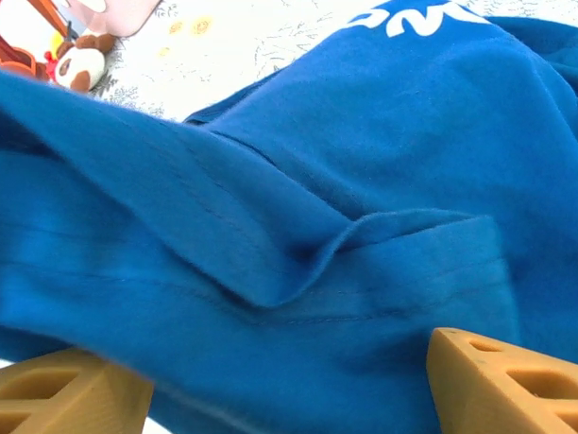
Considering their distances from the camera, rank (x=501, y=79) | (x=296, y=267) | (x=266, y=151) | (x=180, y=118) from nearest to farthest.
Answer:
(x=296, y=267)
(x=266, y=151)
(x=501, y=79)
(x=180, y=118)

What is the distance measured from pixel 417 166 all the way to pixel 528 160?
0.132 feet

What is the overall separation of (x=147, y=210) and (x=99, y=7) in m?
0.481

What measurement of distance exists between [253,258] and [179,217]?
0.020m

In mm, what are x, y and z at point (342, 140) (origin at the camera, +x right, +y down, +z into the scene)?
(18, -26, 129)

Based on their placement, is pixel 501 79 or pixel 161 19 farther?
pixel 161 19

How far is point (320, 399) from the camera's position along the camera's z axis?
0.279 ft

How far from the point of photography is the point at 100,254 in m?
0.070

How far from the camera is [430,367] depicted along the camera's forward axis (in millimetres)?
94

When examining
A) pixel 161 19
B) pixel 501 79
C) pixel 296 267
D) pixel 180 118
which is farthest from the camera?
pixel 161 19

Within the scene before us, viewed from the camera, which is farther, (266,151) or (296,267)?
(266,151)

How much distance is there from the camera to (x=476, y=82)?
144 mm

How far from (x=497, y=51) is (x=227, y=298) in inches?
5.60

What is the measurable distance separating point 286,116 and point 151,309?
0.263 ft

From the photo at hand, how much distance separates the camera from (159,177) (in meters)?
0.070

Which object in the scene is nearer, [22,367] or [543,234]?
[22,367]

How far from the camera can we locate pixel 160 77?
41.9cm

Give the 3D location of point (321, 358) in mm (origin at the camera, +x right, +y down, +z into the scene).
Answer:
(8, 34, 89)

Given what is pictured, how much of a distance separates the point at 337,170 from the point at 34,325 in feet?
0.298

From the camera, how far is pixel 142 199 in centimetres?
6.7

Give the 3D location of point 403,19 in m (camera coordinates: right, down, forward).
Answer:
(0.058, -0.099, 0.184)

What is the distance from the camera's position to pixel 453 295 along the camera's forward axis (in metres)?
0.102

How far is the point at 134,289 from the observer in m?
0.069
